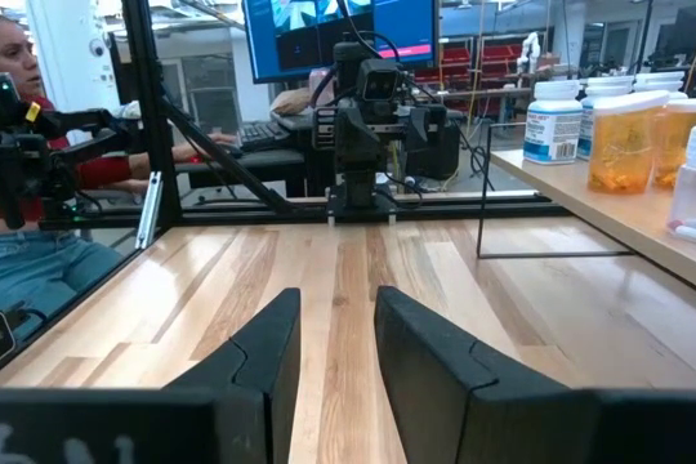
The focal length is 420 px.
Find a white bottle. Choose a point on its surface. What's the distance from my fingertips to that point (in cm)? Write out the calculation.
Where the fingertips would meet: pixel (336, 308), depth: about 10.9 cm
White bottle: pixel (556, 111), depth: about 44.4 cm
Ahead = object depth - fingertip depth = 44.4 - 10.9 = 33.5 cm
Right of the fingertips: about 26.6 cm
Down from the fingertips: about -15.2 cm
Straight-line distance = sqrt(ahead^2 + right^2 + down^2) = sqrt(33.5^2 + 26.6^2 + (-15.2)^2) = 45.4 cm
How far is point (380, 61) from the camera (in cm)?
56.1
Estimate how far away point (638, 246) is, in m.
0.254
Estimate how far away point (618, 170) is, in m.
0.327
